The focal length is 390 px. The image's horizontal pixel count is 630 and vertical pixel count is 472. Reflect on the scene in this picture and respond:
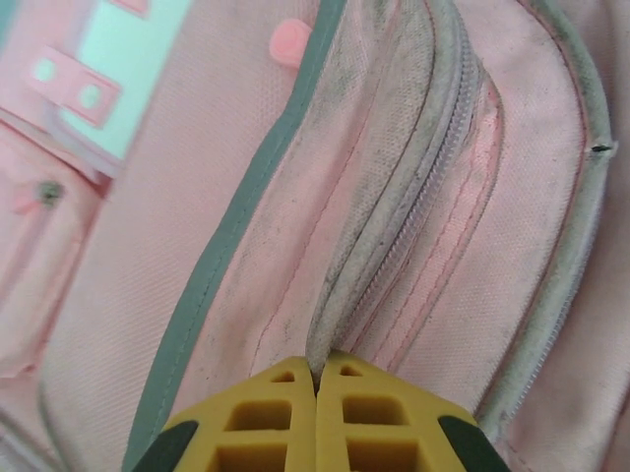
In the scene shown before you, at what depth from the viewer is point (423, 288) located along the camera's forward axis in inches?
4.41

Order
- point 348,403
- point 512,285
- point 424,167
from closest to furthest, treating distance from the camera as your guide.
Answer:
point 348,403, point 424,167, point 512,285

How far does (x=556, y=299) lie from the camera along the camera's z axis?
4.36 inches

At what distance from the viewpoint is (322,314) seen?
3.50 inches

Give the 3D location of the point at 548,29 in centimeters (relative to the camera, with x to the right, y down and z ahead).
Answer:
(7.8, -6.7, 12.5)

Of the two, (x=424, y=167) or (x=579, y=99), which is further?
(x=579, y=99)

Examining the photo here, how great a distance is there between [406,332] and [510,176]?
56mm

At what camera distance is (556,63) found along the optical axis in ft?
0.399

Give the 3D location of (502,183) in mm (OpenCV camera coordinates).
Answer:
(57, -15, 114)

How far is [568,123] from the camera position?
0.118 meters

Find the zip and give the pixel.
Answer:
(413, 210)

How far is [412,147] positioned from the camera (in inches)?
3.60

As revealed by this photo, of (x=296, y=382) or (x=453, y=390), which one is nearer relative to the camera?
(x=296, y=382)

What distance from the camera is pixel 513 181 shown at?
11.5 cm

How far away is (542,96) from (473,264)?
0.058 m

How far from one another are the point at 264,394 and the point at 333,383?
13 millimetres

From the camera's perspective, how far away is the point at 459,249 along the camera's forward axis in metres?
0.113
